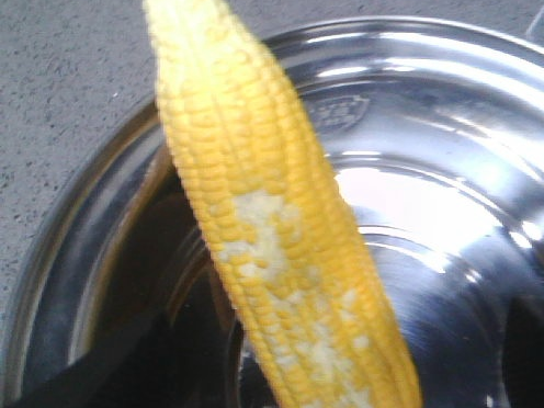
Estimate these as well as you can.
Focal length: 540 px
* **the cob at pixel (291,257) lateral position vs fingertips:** left: 0.5 in
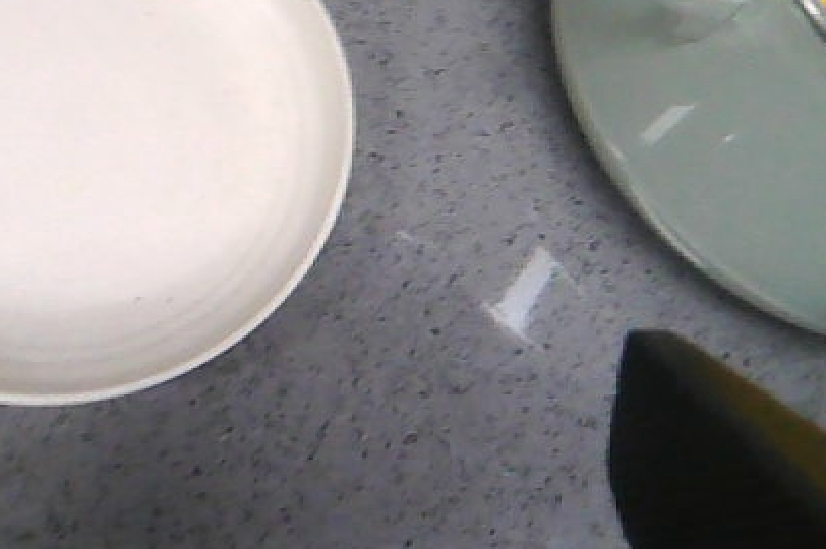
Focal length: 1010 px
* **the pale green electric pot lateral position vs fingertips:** right: 5.9 in
